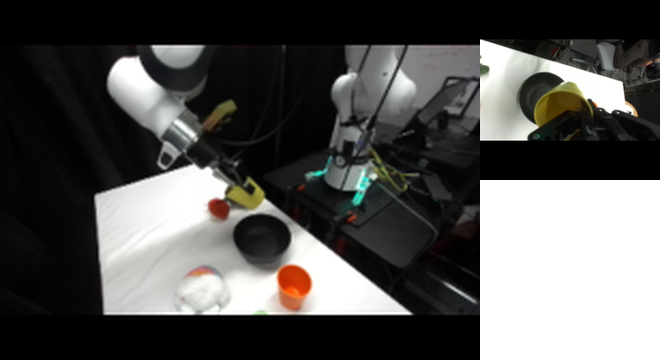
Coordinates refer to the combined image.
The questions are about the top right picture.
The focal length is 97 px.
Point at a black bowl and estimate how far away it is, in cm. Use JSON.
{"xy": [532, 90], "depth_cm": 33.9}
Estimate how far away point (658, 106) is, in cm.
113.9
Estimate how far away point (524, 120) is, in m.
0.316
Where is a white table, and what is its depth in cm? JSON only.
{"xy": [504, 80], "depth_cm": 30.8}
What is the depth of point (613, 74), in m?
1.843
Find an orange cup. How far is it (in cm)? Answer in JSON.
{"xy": [631, 108], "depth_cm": 88.4}
